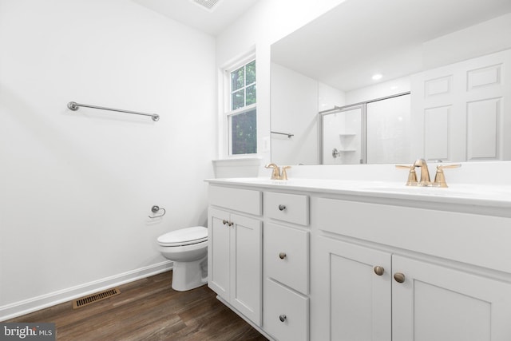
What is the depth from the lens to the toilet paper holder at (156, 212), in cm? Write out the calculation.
Edge pixels: (150, 211), (166, 211)
True size across the line of sight ≈ 14.7 cm
Size in pixels = 166 - 150 = 16 px
Focal length ≈ 240 px
Distance from the camera = focal length · true size / size in pixels = 240 · 14.7 / 16 = 220.5 cm
